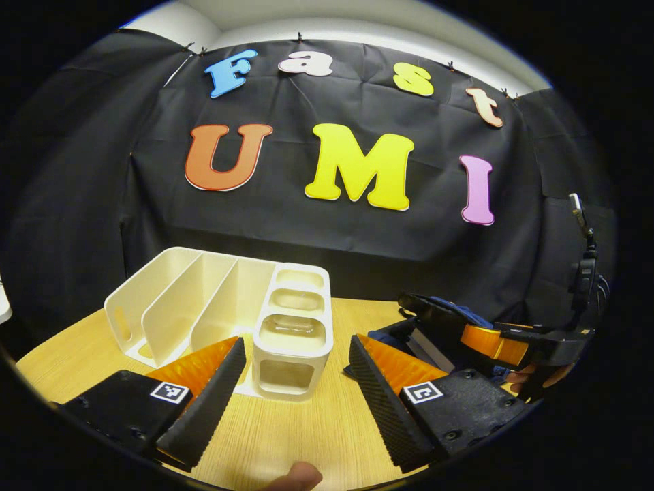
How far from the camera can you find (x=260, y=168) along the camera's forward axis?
637 mm

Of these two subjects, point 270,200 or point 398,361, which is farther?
point 270,200

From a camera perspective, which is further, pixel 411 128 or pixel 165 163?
pixel 411 128

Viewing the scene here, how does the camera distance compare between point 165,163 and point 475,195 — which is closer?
point 165,163

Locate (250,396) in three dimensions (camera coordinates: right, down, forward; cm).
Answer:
(-11.0, 26.7, 24.6)

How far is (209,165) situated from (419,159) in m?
0.730

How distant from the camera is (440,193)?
27.10 inches

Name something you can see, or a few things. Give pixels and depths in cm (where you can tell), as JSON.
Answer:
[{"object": "white bookshelf", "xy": [250, 307], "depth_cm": 42.2}, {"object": "wooden table", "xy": [291, 436]}, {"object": "schoolbag", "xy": [447, 314]}]

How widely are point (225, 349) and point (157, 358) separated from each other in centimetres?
25.5

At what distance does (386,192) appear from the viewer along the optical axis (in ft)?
2.237

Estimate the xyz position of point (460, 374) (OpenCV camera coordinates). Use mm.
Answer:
(64, 65, 69)

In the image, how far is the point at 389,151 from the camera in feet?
2.177

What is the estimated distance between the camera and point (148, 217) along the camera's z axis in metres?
0.601

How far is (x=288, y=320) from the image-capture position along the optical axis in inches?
11.72

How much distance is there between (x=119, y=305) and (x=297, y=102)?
2.724ft

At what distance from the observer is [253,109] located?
60.2 centimetres

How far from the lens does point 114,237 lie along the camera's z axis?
1.740ft

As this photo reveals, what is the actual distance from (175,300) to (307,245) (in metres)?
0.458
